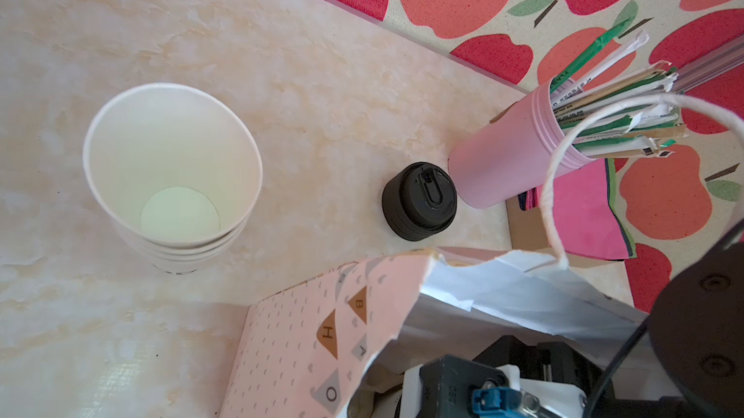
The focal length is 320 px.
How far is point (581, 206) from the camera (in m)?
0.54
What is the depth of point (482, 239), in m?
0.49
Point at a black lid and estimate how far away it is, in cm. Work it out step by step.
Pixel: (418, 196)
Opposite edges: (386, 218), (453, 184)
Size in pixels = √((453 − 386)² + (218 − 184)²) = 75 px
True size ≈ 9.2 cm
Distance from the camera = focal length × true size ÷ size in pixels = 320 × 9.2 ÷ 75 = 39.3 cm
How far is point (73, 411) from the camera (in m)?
0.25
